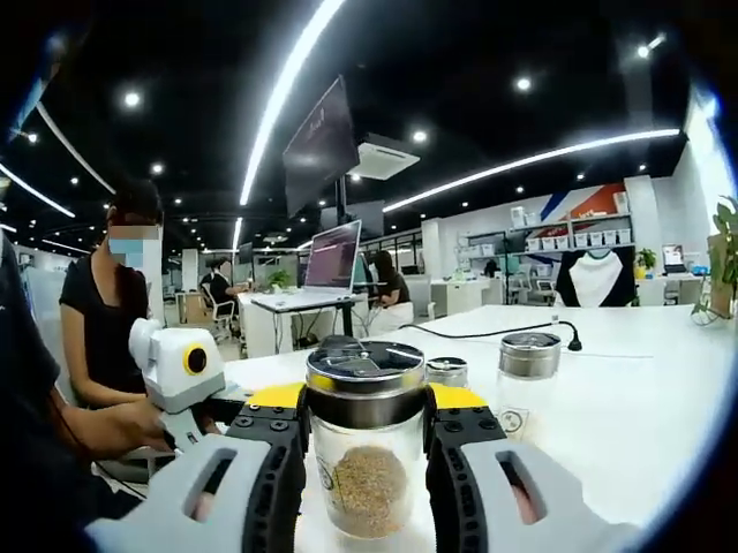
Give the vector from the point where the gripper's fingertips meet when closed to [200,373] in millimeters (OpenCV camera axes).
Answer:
(-149, 25, 27)

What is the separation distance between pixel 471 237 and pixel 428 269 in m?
1.290

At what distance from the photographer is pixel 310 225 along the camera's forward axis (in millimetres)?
5374

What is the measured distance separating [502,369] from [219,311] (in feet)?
11.949

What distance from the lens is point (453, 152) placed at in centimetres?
335.3

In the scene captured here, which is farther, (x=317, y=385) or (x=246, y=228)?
(x=246, y=228)

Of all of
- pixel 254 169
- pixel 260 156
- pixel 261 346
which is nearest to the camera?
pixel 261 346

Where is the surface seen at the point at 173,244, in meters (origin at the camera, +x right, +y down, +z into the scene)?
(-5.165, -0.844, 4.965)

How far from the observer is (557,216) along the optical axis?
3.796 meters

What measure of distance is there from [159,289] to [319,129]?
16.465 feet

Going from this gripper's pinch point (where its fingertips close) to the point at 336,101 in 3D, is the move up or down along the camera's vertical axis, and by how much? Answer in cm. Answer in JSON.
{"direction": "up", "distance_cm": 60.7}

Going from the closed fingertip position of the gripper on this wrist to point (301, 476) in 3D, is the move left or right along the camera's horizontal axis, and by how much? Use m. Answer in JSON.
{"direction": "left", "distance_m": 0.034}

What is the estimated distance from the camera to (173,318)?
4.422 m

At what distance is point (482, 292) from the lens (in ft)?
11.638

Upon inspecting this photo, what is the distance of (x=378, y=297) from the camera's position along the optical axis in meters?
2.425

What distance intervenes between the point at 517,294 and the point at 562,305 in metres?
3.771

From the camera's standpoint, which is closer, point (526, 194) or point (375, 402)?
point (375, 402)

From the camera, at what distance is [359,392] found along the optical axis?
0.263ft

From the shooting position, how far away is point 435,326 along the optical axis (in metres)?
0.759

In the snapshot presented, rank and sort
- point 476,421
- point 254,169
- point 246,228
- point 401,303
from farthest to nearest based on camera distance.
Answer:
point 246,228 > point 254,169 > point 401,303 > point 476,421

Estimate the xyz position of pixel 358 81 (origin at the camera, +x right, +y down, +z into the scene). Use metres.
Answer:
(-0.090, -1.991, 1.893)

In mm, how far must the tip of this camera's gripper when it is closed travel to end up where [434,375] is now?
104

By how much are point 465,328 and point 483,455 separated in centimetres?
70.8

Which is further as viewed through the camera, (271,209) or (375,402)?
(271,209)

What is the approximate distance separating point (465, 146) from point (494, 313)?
330.1 centimetres

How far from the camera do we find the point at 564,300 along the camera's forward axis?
2.882 feet

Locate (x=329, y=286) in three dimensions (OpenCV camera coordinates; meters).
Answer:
(-0.128, 0.034, 0.820)
